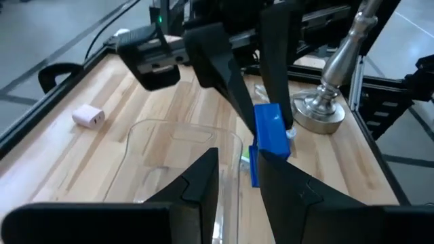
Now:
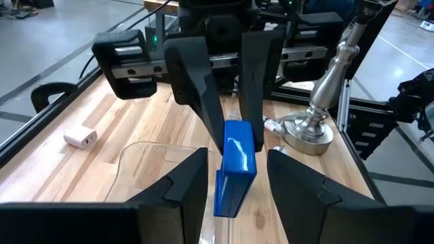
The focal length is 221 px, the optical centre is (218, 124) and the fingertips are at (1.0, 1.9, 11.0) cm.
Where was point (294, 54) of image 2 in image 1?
[315, 20]
